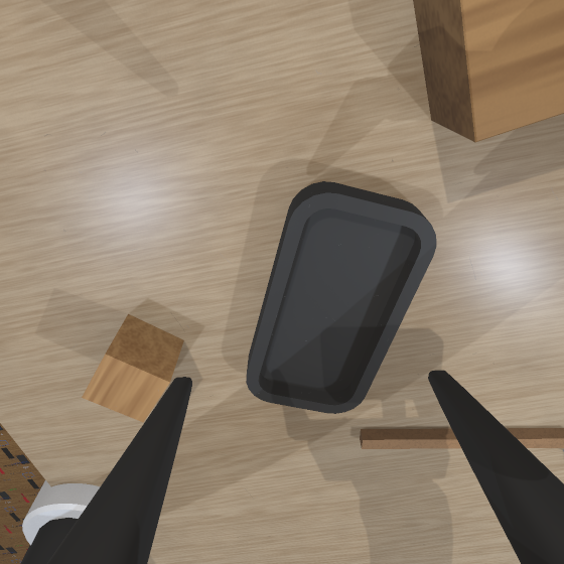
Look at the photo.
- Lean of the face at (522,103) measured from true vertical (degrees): 90 degrees
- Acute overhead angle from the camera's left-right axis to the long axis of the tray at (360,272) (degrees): 76 degrees
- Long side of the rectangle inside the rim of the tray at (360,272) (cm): 12.6 centimeters
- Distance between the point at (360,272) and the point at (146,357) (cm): 13.0 centimeters
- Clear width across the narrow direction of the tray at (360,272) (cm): 6.1 centimeters
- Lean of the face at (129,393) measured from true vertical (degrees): 90 degrees
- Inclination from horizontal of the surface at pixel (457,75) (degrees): 90 degrees
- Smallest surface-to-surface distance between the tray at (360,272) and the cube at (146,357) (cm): 4.2 centimeters
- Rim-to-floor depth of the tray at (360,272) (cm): 1.1 centimeters
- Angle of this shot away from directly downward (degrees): 30 degrees
